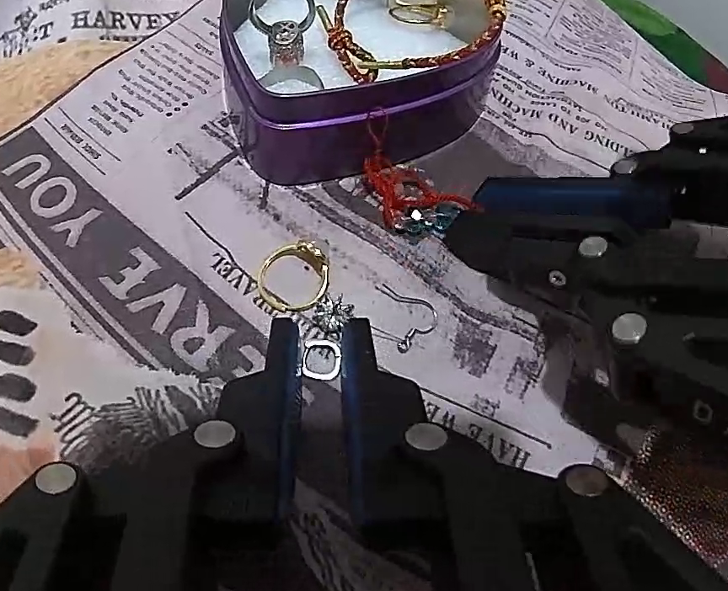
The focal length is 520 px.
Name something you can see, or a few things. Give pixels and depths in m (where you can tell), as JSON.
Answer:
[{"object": "braided bracelet", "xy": [411, 22]}, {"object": "silver ring", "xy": [281, 18]}, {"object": "bare ear hook", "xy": [433, 319], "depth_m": 0.134}, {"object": "heart tin", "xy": [366, 134], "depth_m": 0.142}, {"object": "small silver earring", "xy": [324, 341], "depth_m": 0.128}]

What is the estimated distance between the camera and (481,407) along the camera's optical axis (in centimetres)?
12.2

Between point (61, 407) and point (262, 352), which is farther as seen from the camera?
point (262, 352)

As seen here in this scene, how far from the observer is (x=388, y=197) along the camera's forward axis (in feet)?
0.489

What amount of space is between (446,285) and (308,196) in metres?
0.048

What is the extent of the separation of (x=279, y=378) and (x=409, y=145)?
0.292 feet

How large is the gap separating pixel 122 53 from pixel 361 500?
7.11 inches

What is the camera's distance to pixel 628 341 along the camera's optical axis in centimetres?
8.8

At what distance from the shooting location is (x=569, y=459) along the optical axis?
0.375 feet

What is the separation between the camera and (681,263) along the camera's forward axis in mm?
92

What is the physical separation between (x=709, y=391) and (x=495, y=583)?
0.048 metres

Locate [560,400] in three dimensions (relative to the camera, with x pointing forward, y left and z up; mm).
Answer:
(123, -50, -28)

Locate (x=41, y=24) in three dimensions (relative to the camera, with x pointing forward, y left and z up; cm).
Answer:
(15.8, 13.1, 10.5)

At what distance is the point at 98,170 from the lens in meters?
0.143

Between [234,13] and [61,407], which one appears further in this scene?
[234,13]

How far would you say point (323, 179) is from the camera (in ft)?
0.502

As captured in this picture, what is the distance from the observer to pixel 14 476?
78 mm
